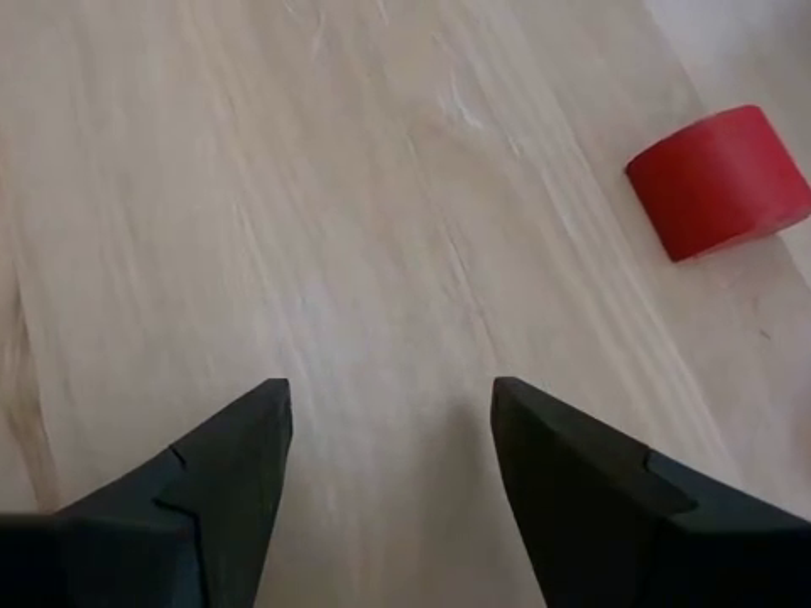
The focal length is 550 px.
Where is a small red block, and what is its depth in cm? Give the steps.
Pixel: (722, 188)
Opposite edges: (691, 125), (748, 238)
Size in the image = √((748 - 691)² + (238 - 125)²) = 127 px
Real size ≈ 3.0 cm
Depth = focal length · real size / size in the image = 550 · 3.0 / 127 = 13.0 cm
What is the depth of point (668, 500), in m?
0.060
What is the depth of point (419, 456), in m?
0.108
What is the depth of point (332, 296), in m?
0.113
